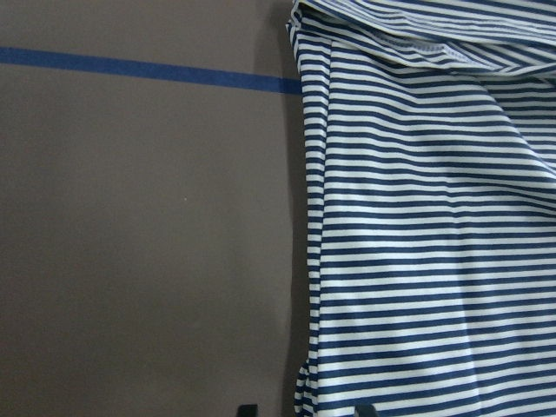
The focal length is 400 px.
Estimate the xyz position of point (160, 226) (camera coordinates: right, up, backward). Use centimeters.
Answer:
(-6.2, -0.8, -21.2)

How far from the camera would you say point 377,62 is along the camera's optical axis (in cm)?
23.8

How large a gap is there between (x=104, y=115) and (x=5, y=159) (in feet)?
0.179

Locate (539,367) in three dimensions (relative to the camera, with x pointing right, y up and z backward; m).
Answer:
(0.142, -0.085, -0.219)

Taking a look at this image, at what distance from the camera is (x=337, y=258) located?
21.2 centimetres

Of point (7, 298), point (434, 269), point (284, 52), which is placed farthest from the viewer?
point (284, 52)

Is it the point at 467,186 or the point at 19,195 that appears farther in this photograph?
the point at 467,186

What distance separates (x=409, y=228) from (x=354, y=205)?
1.35 inches

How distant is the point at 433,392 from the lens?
20.5 centimetres

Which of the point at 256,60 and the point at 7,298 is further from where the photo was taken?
the point at 256,60

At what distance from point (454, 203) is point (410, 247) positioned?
38mm

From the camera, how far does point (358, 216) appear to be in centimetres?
21.8

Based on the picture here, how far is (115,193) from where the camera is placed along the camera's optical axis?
21.3cm

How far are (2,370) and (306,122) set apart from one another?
193 millimetres

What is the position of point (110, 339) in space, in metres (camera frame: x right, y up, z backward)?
(-0.082, -0.062, -0.196)

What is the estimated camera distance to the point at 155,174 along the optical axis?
0.217 metres

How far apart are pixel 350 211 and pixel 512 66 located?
142 mm

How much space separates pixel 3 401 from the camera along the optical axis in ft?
0.605

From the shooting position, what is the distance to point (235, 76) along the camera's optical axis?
9.27 inches

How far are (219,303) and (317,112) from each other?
0.116m

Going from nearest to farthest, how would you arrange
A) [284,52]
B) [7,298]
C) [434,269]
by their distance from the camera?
[7,298] < [434,269] < [284,52]

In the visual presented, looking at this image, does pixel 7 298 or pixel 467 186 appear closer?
pixel 7 298

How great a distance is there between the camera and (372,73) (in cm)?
23.6
